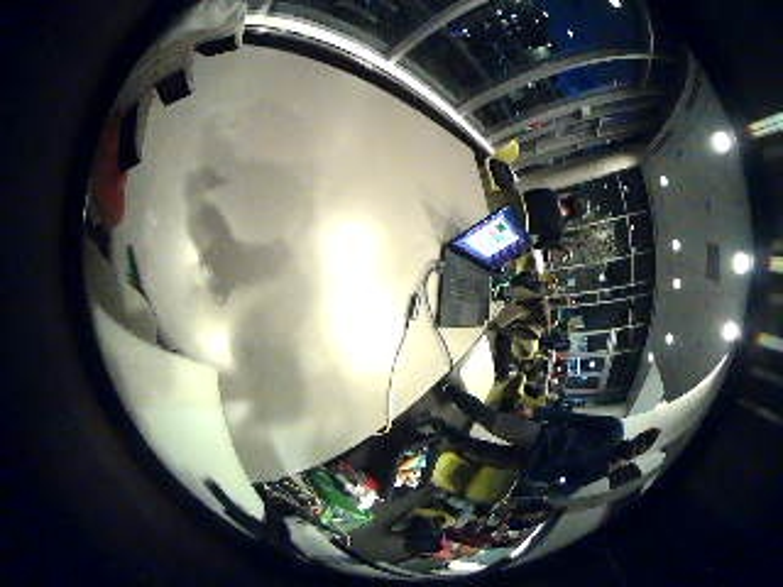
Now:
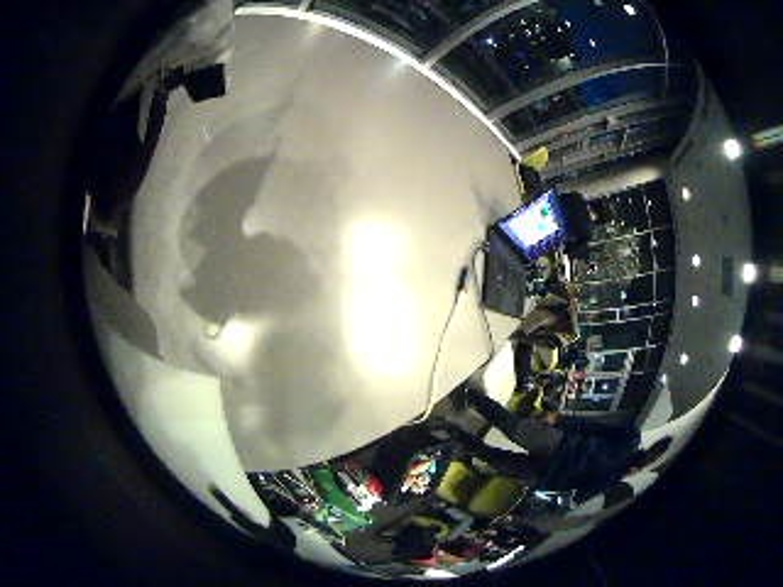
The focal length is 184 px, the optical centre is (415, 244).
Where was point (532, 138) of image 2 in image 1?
[506, 128]
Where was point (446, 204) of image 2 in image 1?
[393, 232]
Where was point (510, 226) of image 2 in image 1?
[466, 242]
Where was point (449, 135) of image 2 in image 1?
[399, 151]
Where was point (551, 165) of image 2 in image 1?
[524, 155]
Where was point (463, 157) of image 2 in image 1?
[416, 173]
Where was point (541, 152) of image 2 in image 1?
[512, 146]
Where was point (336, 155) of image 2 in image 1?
[267, 210]
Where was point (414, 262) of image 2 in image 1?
[358, 302]
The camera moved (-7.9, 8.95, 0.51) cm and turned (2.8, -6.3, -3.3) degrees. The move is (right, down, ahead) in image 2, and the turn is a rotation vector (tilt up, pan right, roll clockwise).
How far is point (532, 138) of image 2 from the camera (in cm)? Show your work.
Match in image 1: (506, 128)
Lens distortion: too large to triangulate
Depth ≈ 264.3 cm
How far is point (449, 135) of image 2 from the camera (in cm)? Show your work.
Match in image 1: (399, 151)
Lens distortion: too large to triangulate
Depth ≈ 52.3 cm
